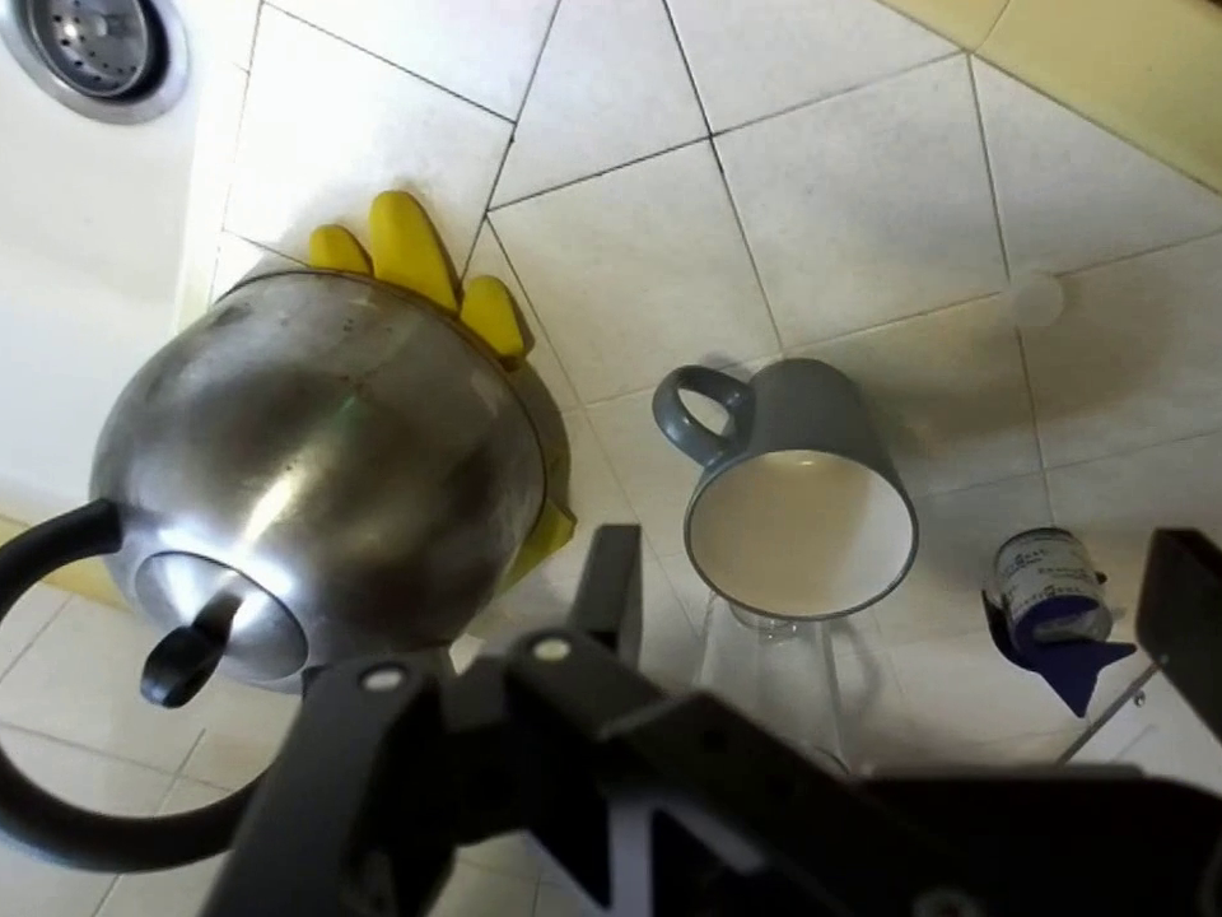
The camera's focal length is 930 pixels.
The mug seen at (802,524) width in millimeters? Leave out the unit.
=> 86
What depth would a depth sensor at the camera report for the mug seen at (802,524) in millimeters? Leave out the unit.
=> 401
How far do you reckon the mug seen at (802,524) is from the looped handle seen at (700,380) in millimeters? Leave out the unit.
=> 78
